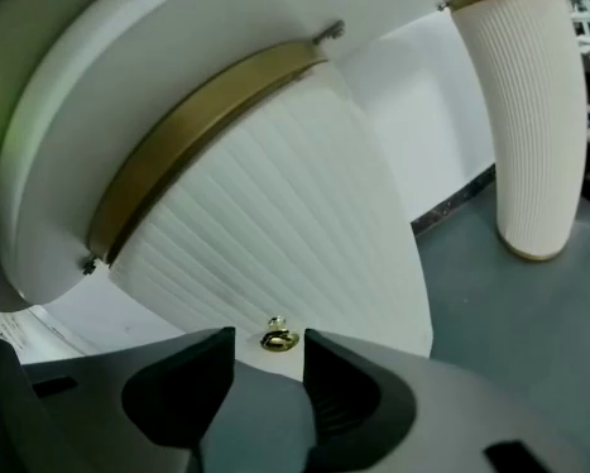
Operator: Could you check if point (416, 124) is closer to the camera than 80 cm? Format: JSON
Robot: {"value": true}
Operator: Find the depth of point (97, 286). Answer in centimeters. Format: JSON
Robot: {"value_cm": 79.3}
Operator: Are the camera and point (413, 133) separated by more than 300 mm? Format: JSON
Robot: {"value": true}
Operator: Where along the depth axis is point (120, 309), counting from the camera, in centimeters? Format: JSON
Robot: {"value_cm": 91.2}
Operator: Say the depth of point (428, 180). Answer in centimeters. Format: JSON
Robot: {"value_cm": 61.7}
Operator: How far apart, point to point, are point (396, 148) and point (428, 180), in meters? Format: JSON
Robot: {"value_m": 0.196}
